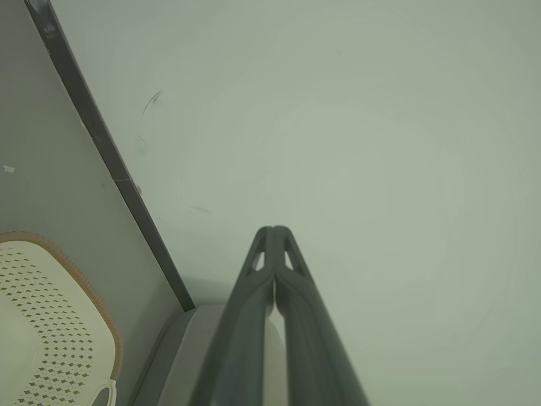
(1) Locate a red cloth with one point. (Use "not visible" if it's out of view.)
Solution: not visible
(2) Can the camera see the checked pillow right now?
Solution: no
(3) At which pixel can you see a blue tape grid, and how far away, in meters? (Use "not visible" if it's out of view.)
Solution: not visible
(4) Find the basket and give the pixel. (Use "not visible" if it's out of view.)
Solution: (18, 315)
